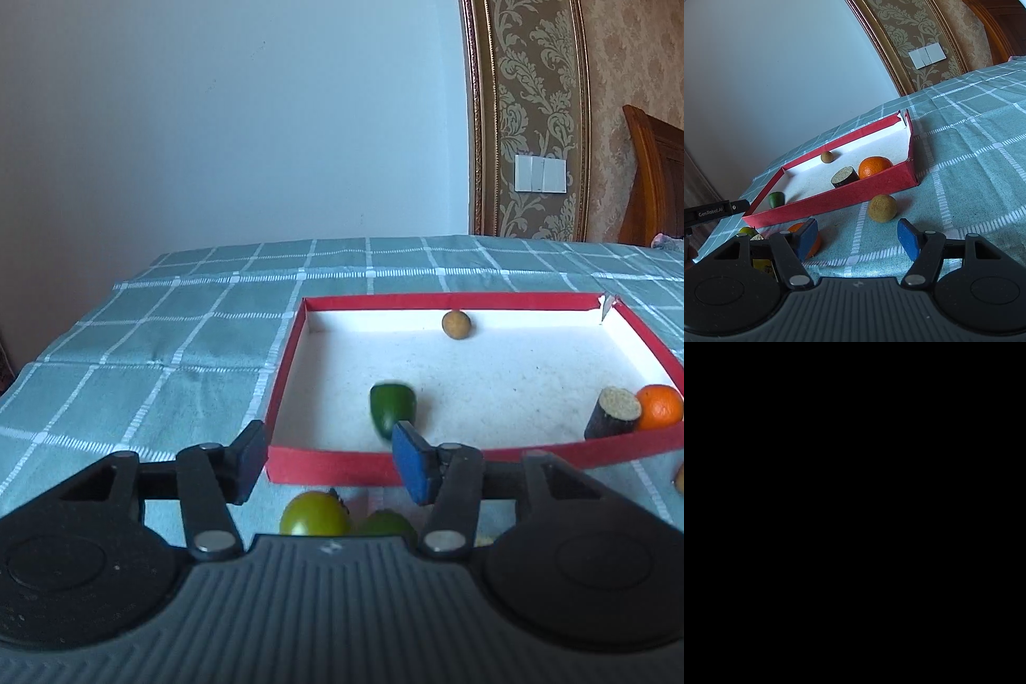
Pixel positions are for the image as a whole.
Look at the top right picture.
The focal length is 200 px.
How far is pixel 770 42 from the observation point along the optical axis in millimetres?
752

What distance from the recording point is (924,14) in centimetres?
66.2

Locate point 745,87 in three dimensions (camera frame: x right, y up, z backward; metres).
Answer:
(-0.566, 0.435, -0.841)

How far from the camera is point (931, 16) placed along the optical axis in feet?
2.184

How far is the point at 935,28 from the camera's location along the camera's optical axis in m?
0.692

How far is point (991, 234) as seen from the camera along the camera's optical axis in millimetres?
115

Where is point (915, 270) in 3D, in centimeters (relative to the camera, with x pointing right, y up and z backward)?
(2.1, -3.5, -6.1)

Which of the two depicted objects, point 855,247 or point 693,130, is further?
point 693,130

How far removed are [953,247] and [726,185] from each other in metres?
1.282

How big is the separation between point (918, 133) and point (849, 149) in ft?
0.483

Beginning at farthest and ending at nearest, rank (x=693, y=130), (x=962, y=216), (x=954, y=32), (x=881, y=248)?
1. (x=693, y=130)
2. (x=954, y=32)
3. (x=881, y=248)
4. (x=962, y=216)

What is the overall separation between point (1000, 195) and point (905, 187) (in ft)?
0.347

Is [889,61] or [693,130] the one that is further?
[693,130]

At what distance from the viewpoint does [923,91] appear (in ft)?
1.898

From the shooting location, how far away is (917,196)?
19.9cm

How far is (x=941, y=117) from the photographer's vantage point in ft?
1.093

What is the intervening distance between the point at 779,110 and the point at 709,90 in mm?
483

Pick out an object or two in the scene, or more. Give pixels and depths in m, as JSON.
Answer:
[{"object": "round tan fruit", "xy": [882, 208], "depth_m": 0.181}, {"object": "checked teal tablecloth", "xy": [991, 163], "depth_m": 0.173}]
